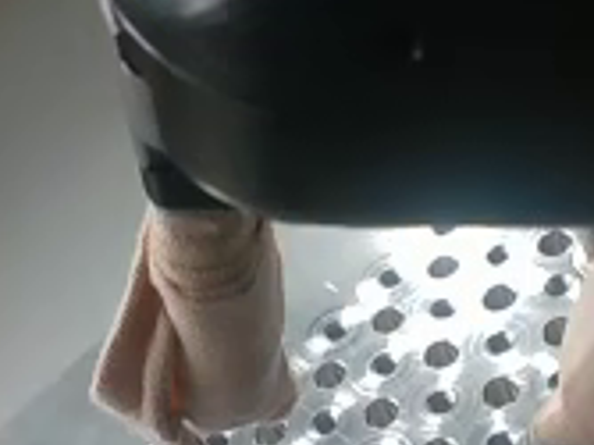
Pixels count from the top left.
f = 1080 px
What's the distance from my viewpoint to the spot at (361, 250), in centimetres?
roughly 28.6 centimetres
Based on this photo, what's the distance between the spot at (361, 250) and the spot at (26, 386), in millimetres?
roughly 1210 millimetres
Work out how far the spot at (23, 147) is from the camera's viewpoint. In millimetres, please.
roughly 1861 millimetres
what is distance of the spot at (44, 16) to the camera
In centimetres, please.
roughly 218.9 centimetres
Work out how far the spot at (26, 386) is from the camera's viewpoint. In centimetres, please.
roughly 142.0 centimetres
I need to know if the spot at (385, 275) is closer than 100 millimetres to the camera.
nope
